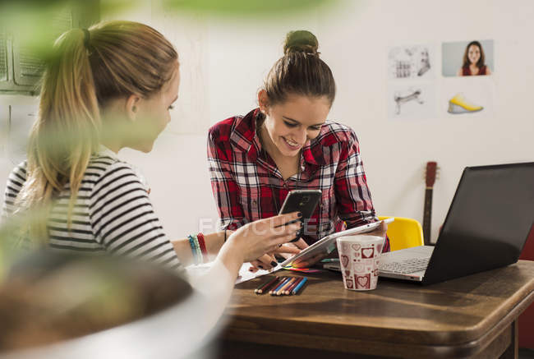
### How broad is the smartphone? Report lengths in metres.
0.07 meters

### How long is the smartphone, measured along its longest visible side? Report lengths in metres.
0.12 meters

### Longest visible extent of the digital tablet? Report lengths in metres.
0.27 meters

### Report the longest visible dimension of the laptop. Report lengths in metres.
0.37 meters

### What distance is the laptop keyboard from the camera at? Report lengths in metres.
1.85 meters

